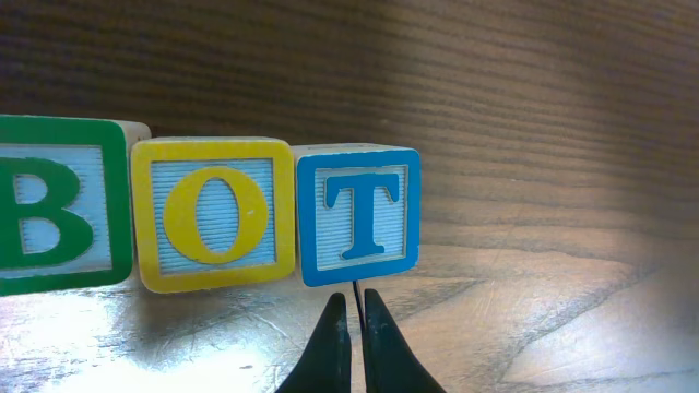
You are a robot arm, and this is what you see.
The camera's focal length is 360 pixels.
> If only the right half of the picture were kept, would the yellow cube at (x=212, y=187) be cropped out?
yes
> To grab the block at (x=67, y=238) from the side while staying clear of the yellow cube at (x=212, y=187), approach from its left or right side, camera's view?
left
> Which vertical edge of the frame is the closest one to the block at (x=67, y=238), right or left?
left
